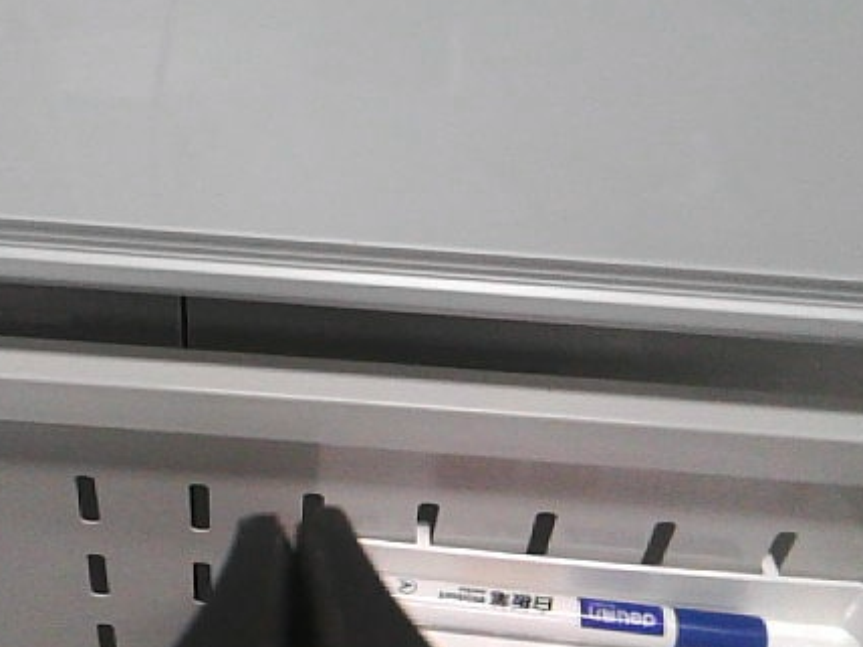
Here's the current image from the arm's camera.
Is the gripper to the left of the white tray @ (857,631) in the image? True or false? true
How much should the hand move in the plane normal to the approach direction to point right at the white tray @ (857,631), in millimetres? right 192 millimetres, down 148 millimetres
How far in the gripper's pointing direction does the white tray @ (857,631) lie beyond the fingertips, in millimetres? 179 millimetres
